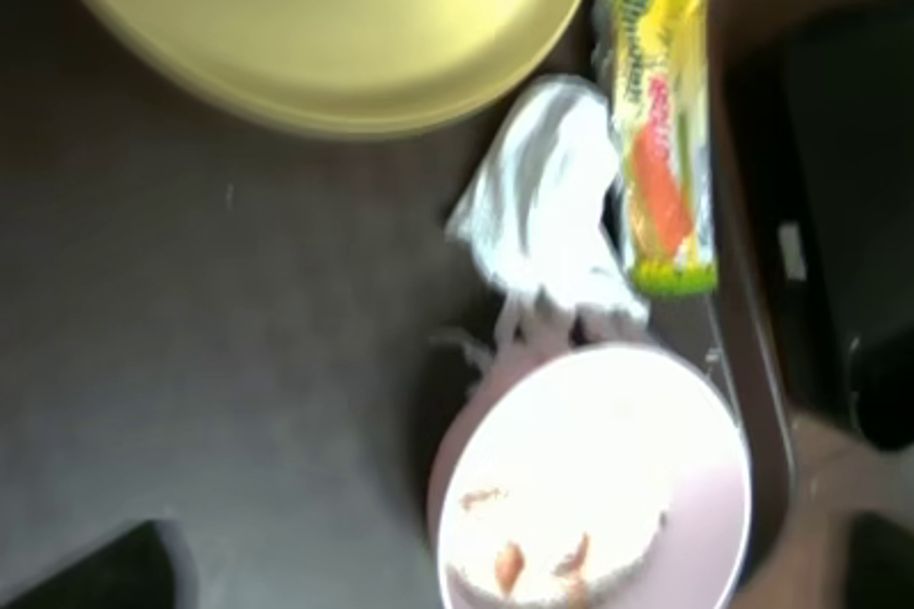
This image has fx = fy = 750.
I want to know the distance between the gripper fingertips and the yellow plate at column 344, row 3.
a: 8.2 in b: 4.7 in
-> a
